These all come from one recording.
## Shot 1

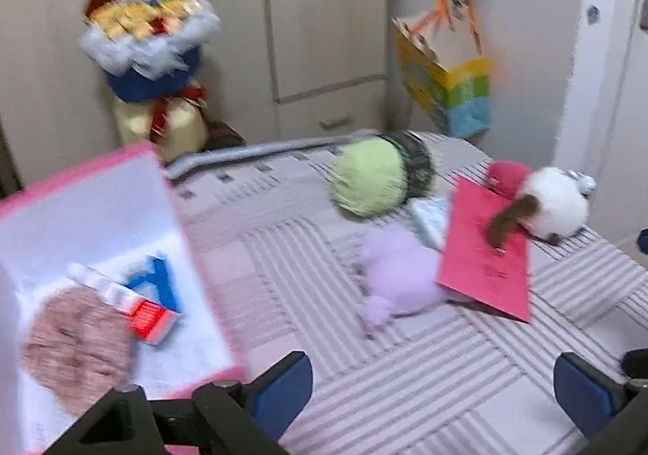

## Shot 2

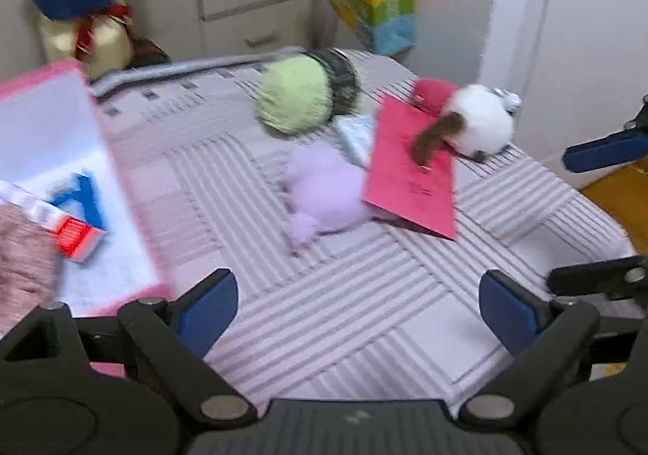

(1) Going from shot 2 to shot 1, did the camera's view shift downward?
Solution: no
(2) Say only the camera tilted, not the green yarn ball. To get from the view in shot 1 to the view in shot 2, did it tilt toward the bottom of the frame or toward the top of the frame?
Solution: toward the bottom of the frame
